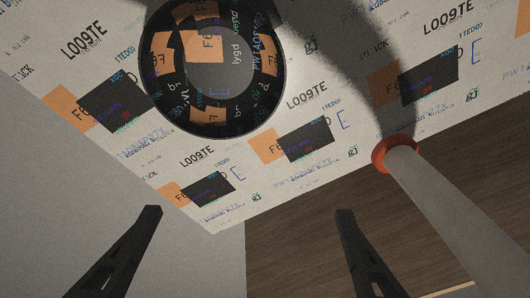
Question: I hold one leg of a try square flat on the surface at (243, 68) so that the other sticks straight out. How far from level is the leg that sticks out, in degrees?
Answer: 90

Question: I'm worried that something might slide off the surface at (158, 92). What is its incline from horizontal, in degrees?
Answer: 76

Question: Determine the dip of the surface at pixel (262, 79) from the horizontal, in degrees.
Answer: 46

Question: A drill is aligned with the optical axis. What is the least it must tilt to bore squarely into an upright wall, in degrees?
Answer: 55

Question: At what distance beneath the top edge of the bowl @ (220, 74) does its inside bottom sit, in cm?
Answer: 6.5

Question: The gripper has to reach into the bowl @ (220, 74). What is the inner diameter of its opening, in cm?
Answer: 17.3

